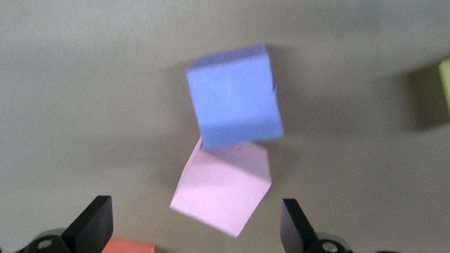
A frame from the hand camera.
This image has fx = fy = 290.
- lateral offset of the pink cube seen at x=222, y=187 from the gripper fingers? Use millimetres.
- right: 16 mm
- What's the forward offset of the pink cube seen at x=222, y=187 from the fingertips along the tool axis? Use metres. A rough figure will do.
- roughly 0.06 m
